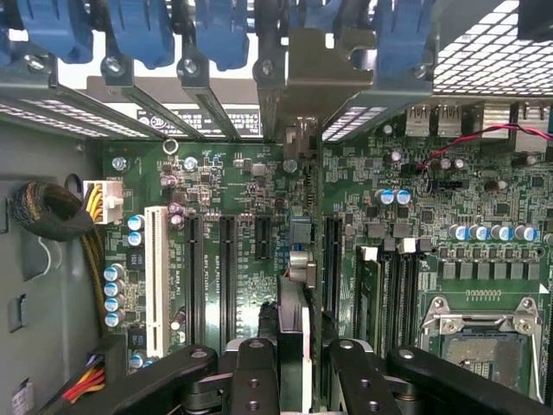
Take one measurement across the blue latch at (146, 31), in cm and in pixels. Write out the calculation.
True size ≈ 1.3 cm
Edge pixels: (115, 37), (171, 28)
Apparent size = √((171 − 115)² + (37 − 28)²) = 57 px
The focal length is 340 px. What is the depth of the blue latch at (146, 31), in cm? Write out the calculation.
Distance = focal length × true size ÷ apparent size = 340 × 1.3 ÷ 57 = 7.8 cm
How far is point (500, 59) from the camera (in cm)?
11.9
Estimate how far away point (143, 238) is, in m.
0.197
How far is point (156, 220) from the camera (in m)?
0.189
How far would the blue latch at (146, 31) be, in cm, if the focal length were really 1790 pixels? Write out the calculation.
Distance = focal length × true size ÷ apparent size = 1790 × 1.3 ÷ 57 = 40.8 cm
